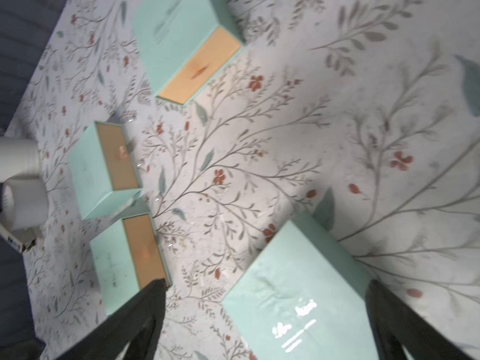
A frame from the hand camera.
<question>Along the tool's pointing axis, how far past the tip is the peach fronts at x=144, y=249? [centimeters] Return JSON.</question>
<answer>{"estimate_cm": 11.4}</answer>
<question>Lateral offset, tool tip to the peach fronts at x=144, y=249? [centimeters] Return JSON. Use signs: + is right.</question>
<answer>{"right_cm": -14.6}</answer>
